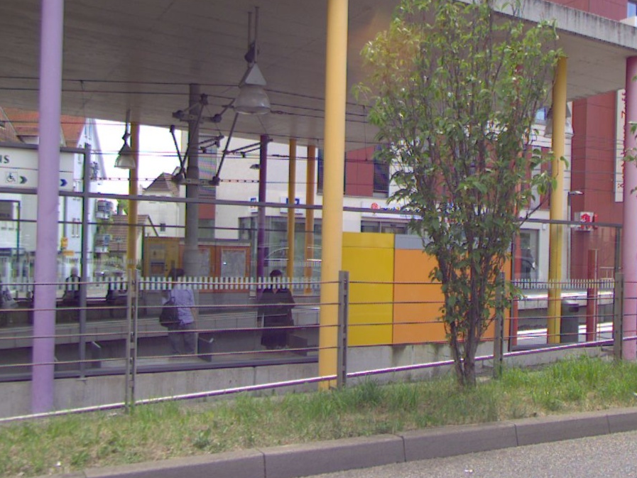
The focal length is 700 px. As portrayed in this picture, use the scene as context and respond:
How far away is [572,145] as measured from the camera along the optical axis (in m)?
34.4

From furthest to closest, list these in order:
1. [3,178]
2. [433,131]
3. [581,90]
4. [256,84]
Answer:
1. [581,90]
2. [256,84]
3. [3,178]
4. [433,131]

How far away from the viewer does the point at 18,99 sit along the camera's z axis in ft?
63.2

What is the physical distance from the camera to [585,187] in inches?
1342

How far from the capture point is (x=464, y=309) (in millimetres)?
6348

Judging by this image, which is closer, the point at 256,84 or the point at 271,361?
the point at 271,361

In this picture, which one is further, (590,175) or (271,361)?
(590,175)

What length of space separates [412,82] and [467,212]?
1338mm

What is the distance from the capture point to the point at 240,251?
2165cm

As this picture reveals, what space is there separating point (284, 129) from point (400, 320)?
12.1m

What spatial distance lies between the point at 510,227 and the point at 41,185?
4.98m

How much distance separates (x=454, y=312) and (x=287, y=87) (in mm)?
10450

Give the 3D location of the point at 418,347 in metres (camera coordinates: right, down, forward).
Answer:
(1.50, 1.56, 10.36)

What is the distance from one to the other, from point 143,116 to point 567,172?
886 inches

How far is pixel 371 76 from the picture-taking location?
22.2 feet

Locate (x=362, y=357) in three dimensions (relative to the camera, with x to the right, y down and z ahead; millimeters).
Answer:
(635, 1627, 9940)

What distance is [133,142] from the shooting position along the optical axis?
2082cm

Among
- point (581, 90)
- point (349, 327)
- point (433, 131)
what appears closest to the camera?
point (433, 131)

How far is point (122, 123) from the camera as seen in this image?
18947 millimetres

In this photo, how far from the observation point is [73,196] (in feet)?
27.1

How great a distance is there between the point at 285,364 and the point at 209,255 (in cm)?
1222

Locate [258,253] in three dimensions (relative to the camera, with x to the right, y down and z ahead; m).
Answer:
(-1.86, 0.42, 21.88)
